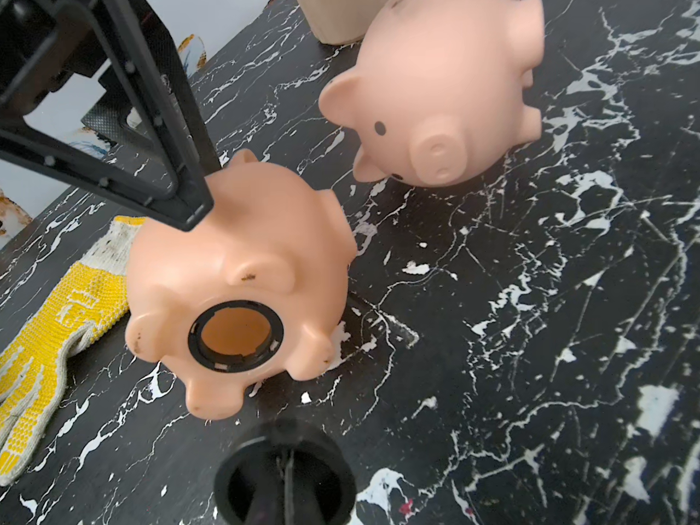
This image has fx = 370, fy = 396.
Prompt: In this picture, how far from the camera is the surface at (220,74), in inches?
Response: 19.2

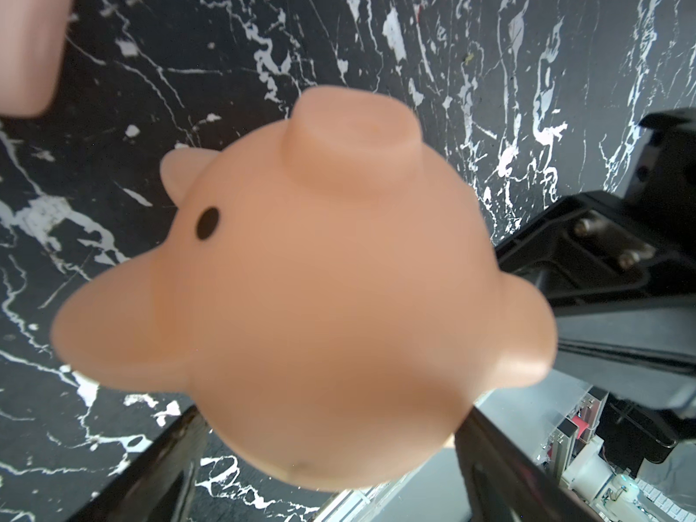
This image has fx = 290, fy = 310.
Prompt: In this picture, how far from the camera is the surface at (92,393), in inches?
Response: 5.0

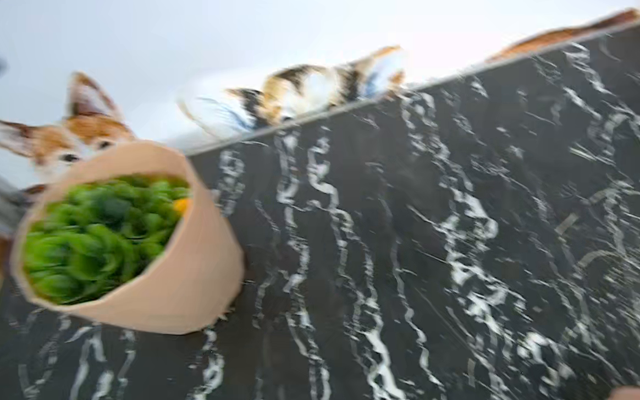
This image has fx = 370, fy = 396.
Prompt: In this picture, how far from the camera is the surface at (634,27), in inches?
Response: 17.4

